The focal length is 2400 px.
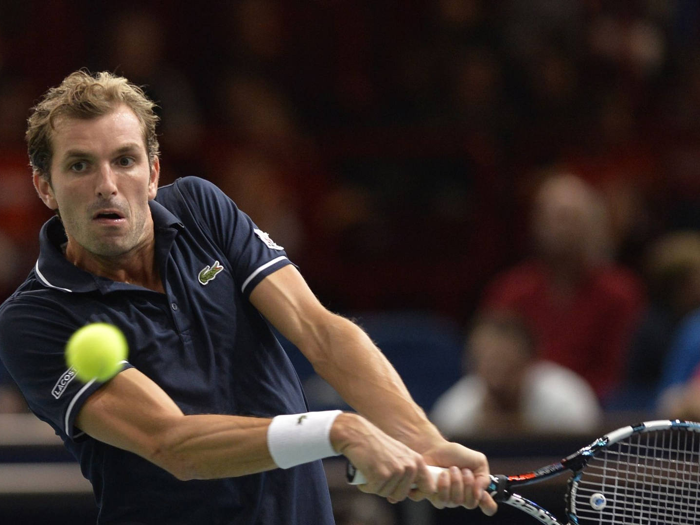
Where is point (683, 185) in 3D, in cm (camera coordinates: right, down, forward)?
(271, -62, 1948)

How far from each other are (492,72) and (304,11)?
318 cm

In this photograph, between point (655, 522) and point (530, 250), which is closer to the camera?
point (655, 522)

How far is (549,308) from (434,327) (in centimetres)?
199

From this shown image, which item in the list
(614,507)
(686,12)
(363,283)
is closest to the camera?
(614,507)

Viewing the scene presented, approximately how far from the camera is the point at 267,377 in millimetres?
7327

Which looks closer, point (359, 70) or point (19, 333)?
point (19, 333)

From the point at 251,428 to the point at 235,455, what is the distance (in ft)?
0.28

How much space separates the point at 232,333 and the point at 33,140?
2.80 feet

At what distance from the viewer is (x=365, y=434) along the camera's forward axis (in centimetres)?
628

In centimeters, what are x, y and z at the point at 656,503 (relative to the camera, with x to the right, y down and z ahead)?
(117, 92, 917)

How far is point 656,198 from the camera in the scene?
768 inches

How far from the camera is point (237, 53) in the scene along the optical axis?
21480 millimetres

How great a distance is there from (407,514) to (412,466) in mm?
5794

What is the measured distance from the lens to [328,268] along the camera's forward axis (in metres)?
19.1

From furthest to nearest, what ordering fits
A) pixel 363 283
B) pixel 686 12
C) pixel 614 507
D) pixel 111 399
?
1. pixel 686 12
2. pixel 363 283
3. pixel 614 507
4. pixel 111 399

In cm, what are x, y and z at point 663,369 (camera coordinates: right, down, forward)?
(208, 71, 1595)

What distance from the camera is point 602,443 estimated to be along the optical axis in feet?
24.8

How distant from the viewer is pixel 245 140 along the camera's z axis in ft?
64.9

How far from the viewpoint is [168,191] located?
25.7ft

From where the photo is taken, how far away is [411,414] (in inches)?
278

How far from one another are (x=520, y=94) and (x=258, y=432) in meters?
14.7

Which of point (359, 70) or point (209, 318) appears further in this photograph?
point (359, 70)
